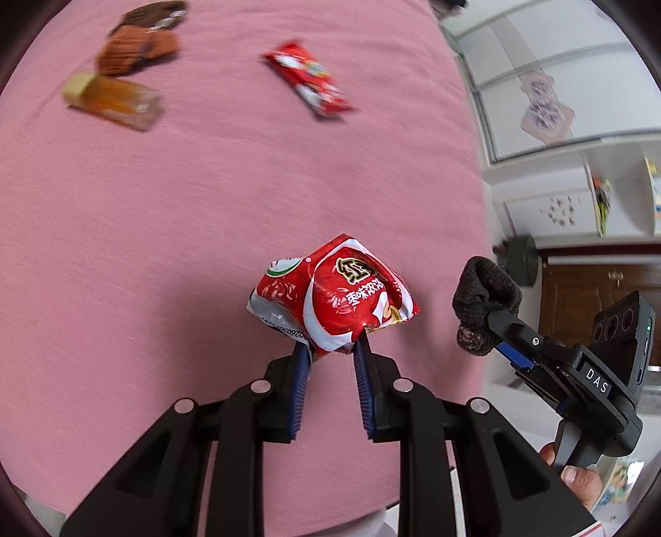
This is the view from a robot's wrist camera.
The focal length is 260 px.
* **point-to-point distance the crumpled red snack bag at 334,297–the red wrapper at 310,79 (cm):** 20
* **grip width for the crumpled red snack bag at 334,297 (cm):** 6
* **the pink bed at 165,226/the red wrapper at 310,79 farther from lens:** red wrapper
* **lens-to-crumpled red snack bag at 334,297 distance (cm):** 11
